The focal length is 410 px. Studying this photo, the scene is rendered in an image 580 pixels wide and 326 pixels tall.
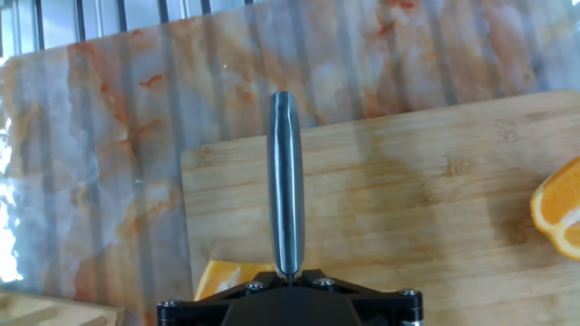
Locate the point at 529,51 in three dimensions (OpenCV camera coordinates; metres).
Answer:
(0.205, -0.103, 0.358)

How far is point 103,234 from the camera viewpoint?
14.01 inches

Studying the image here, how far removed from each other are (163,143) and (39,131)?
115mm

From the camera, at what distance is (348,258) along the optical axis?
0.33m

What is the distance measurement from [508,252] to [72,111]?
0.39m

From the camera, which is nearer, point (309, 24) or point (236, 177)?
point (236, 177)

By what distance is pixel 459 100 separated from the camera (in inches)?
13.98

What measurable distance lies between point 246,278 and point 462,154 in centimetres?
19.8

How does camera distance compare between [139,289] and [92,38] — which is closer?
[139,289]

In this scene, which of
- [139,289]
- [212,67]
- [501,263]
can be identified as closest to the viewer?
[501,263]

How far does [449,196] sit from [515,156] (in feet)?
0.20

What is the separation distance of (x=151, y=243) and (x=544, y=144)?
33.5 cm

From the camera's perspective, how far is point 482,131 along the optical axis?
335 mm

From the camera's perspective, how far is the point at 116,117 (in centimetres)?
37.0

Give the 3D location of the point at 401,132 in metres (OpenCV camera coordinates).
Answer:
(0.089, -0.030, 0.339)

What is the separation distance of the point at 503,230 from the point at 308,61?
0.21 metres

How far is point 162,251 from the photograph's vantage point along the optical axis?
0.35m

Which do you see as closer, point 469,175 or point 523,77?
point 469,175

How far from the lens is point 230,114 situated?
1.198 ft

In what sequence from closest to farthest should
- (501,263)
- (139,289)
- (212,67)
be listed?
(501,263) < (139,289) < (212,67)

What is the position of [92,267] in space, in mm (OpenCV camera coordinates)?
(-172, 84, 352)

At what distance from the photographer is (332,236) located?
12.99 inches

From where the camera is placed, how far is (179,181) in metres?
0.36
